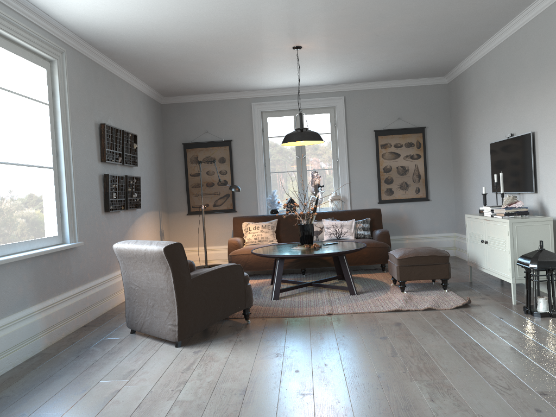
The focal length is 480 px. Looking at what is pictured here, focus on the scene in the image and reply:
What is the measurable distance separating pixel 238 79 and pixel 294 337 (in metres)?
4.14

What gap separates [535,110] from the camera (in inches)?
186

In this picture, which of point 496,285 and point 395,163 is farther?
point 395,163

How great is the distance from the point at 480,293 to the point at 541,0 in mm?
2795

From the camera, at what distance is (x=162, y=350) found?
357cm

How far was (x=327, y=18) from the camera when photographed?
456cm

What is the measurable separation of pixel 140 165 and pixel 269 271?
234cm

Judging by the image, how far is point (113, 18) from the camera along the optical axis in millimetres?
4241

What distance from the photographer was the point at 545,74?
4482mm

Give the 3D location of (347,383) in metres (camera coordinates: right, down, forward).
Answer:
(0.40, 1.02, 2.75)

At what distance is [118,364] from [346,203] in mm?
4813

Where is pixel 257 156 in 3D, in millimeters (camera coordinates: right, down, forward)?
(-327, -770, 7524)

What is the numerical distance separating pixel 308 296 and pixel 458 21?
126 inches

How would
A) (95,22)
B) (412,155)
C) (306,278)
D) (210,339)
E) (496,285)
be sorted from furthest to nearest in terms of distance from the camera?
(412,155)
(306,278)
(496,285)
(95,22)
(210,339)

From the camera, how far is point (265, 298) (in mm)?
5079

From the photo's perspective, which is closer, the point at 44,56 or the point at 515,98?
the point at 44,56

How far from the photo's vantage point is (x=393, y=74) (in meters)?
6.96

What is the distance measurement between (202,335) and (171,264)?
733mm

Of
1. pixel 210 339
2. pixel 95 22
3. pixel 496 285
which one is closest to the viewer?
pixel 210 339

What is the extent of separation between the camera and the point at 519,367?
9.29 feet

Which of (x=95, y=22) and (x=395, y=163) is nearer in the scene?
(x=95, y=22)

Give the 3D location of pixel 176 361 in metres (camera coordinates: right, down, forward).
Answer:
(-0.70, 1.07, 3.30)

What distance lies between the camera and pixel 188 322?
12.0ft
